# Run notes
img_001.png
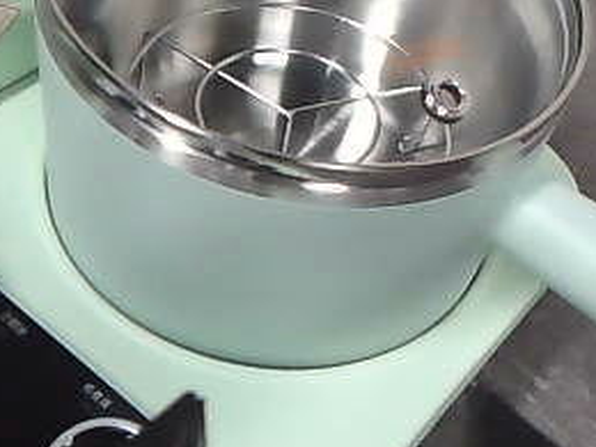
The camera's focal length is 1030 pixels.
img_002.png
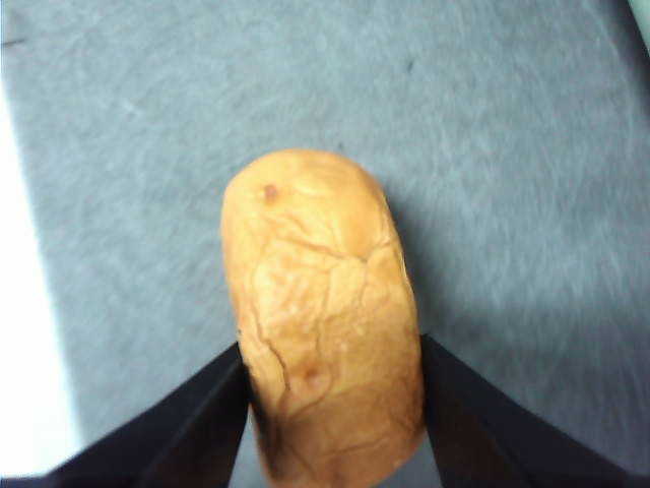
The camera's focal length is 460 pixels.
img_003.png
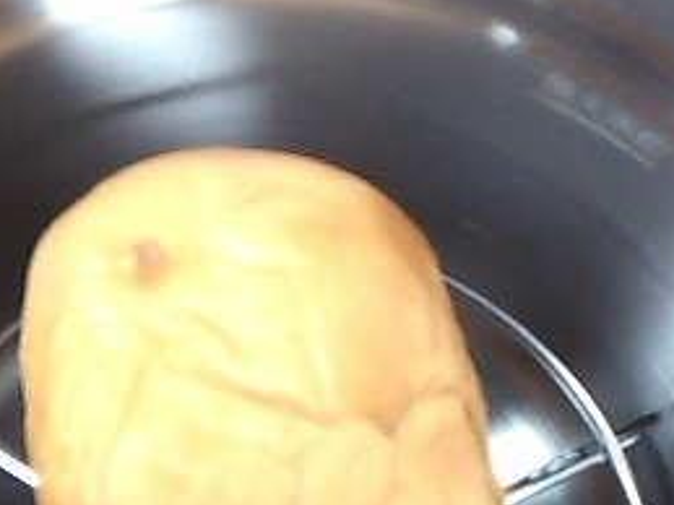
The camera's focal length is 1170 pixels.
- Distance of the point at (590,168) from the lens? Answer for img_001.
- 47.2 centimetres
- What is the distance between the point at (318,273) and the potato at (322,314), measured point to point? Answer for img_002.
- 0.9 centimetres
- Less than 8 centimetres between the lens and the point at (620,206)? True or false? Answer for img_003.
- False
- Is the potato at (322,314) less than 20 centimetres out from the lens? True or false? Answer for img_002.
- True
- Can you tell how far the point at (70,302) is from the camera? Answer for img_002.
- 15.3 centimetres
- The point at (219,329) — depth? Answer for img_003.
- 10.3 centimetres
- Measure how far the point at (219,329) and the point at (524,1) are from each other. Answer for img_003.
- 4.8 centimetres
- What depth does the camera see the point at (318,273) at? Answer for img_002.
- 10.4 centimetres
